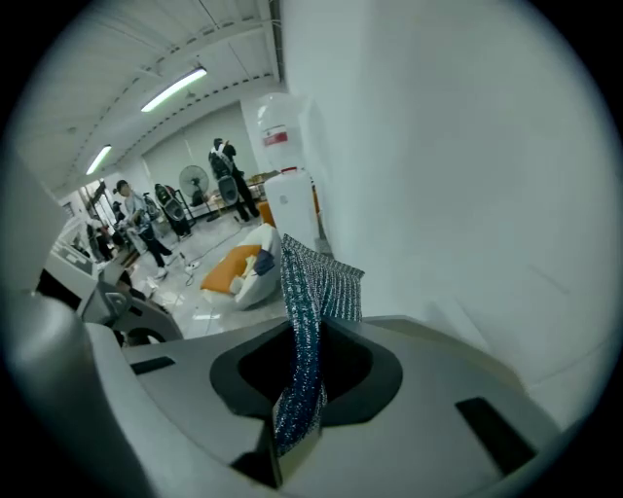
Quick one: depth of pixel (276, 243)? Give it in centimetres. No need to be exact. About 110 centimeters.
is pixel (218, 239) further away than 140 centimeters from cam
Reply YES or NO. YES.
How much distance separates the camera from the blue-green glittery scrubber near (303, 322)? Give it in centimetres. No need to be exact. About 9 centimeters.
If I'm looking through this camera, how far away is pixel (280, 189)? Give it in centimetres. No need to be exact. About 92 centimeters.
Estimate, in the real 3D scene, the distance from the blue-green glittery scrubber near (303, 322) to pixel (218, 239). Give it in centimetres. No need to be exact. About 268 centimeters.
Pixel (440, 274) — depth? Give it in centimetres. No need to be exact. About 18 centimeters.
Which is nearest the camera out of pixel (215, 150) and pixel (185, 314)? Pixel (185, 314).
